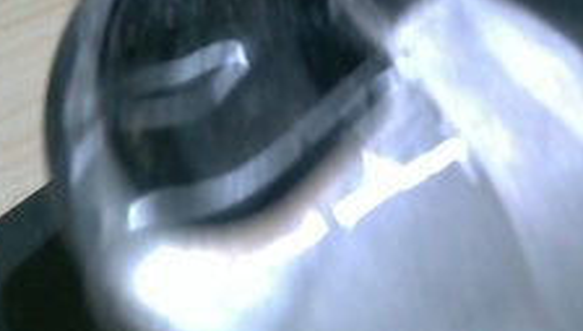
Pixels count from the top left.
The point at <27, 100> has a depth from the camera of 20 cm.
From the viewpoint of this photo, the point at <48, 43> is 22 cm away.
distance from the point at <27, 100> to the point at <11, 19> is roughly 5 cm
